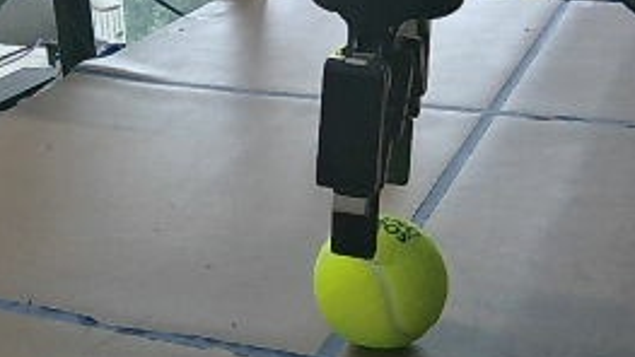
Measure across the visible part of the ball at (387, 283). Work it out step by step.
Actual size ≈ 6.5 cm
Edges: (325, 312), (443, 258)
Size in pixels = sqrt((443 - 325)^2 + (312 - 258)^2) = 130 px
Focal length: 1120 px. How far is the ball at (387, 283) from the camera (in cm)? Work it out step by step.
Distance from the camera = focal length * actual size / size in pixels = 1120 * 6.5 / 130 = 56.0 cm
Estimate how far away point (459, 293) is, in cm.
62.6
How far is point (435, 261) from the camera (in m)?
0.558
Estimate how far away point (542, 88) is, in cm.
96.7
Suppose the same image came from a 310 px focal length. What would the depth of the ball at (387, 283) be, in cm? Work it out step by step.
Distance from the camera = focal length * actual size / size in pixels = 310 * 6.5 / 130 = 15.5 cm
